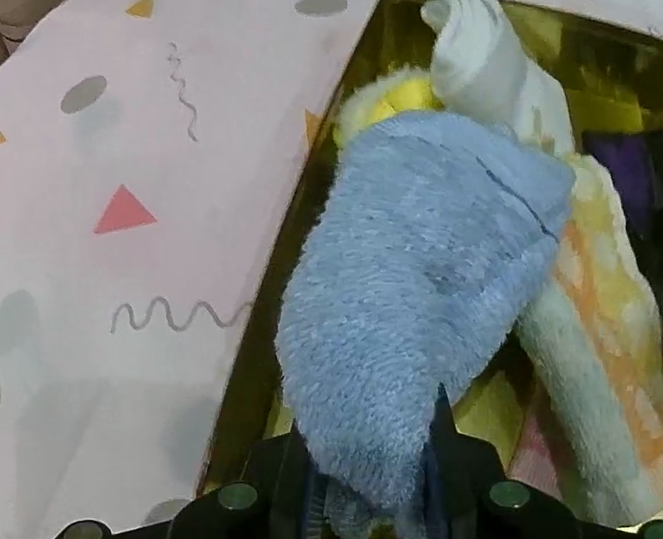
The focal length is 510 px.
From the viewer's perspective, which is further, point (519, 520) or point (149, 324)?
point (149, 324)

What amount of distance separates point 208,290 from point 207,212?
38 millimetres

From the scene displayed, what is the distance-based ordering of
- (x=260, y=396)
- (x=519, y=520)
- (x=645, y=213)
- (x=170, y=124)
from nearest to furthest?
(x=519, y=520), (x=260, y=396), (x=645, y=213), (x=170, y=124)

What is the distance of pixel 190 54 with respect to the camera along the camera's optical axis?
10.84 inches

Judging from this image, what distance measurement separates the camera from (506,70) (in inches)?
6.86

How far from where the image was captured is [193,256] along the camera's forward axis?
0.673 feet

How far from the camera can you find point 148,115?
251 millimetres

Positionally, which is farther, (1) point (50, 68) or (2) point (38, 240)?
(1) point (50, 68)

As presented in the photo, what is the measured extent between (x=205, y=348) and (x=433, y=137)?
112mm

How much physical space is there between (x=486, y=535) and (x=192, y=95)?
0.249 meters

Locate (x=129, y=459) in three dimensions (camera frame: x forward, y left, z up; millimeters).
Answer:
(167, 74, -68)

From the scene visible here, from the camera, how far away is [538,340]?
13.9cm

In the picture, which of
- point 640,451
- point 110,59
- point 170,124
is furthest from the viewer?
point 110,59

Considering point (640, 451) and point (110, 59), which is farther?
point (110, 59)

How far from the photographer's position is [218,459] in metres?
0.125

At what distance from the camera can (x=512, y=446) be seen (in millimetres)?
157

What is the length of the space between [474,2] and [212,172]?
13.4 cm

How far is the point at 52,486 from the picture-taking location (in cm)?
16.2

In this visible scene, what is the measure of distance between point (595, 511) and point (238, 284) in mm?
148

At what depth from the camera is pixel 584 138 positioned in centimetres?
21.9

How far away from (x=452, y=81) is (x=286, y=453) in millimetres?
135

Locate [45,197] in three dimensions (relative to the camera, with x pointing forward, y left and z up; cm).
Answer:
(23.1, 14.6, 3.6)

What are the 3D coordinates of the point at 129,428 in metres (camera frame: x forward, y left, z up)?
(0.172, 0.075, -0.058)
